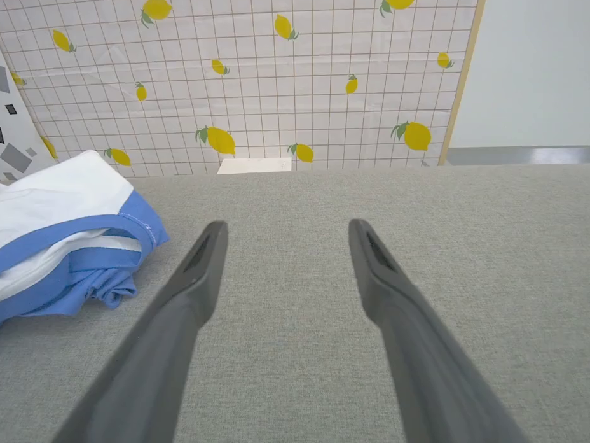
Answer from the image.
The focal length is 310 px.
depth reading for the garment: 8in
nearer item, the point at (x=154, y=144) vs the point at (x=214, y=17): the point at (x=214, y=17)
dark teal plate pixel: not in view
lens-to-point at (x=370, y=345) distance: 9in
